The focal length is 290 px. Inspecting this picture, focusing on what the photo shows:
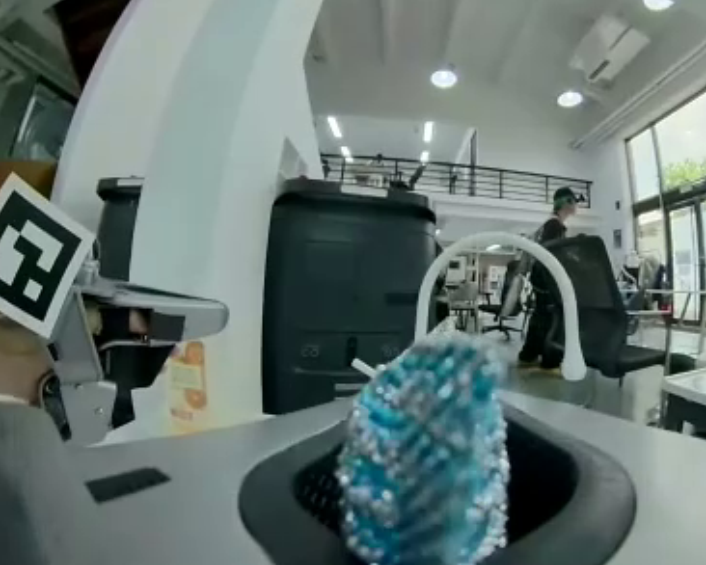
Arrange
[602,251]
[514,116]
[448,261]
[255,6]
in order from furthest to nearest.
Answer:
[514,116] > [602,251] > [255,6] > [448,261]

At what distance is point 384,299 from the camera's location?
864mm

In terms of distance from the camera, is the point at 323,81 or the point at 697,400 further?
the point at 323,81

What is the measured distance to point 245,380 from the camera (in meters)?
0.70

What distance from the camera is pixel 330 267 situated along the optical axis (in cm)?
85.4

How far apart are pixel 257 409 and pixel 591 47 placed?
613.9 centimetres

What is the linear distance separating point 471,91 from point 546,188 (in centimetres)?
269.7

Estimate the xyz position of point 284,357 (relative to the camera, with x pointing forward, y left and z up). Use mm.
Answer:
(853, 197, -212)

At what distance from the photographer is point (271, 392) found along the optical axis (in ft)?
2.82

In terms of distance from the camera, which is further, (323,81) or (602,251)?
(323,81)

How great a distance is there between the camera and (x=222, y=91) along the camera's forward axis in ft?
1.87

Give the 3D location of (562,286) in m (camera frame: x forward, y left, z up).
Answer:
(0.282, -0.241, -0.010)

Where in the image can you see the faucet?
(492, 247)

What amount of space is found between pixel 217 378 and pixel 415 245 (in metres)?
0.63

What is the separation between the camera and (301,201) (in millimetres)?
845

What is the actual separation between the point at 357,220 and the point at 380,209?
0.252 ft

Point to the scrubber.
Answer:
[423, 479]

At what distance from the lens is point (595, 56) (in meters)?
2.89

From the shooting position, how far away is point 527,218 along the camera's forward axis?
5206mm
